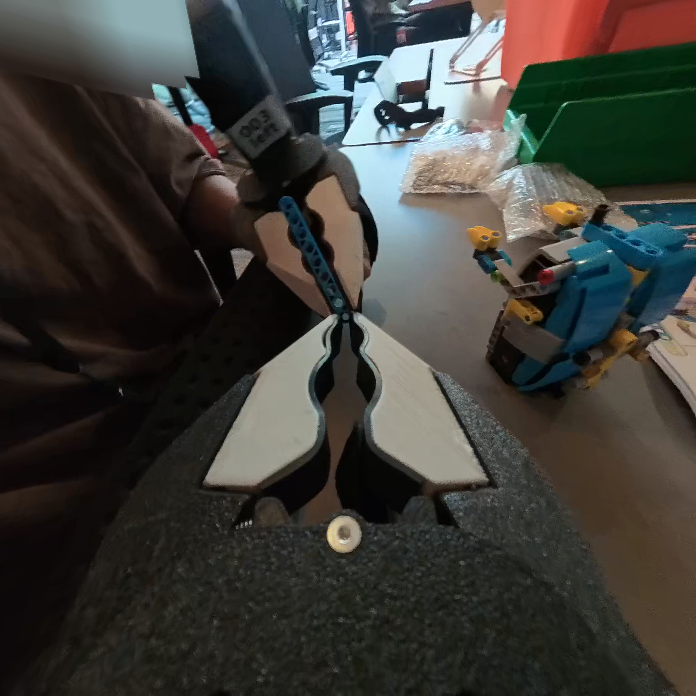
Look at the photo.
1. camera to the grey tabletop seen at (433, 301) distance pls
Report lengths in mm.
It's roughly 305 mm from the lens.
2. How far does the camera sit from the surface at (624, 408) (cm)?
It's about 21.2 cm away.
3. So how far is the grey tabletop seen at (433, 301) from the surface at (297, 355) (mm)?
Approximately 233 mm.
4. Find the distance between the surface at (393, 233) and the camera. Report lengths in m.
That's 0.395 m.
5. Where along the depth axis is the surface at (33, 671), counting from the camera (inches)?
The camera is 5.8 in from the surface at (33, 671).
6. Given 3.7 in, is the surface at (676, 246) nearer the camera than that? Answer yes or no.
no
